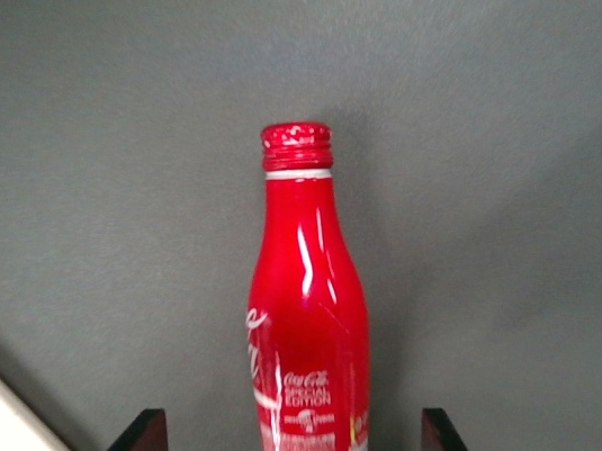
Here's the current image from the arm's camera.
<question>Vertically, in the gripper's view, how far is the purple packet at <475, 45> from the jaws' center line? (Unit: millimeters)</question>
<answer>I can't answer that: there isn't a purple packet in the photo.</answer>
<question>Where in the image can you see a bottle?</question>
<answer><310, 335></answer>
